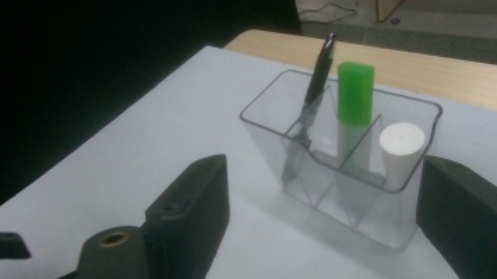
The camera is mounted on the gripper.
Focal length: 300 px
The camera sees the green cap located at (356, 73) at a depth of 19.8cm.
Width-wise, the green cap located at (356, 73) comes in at 2.3cm.
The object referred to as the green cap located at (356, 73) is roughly 4.3cm long.
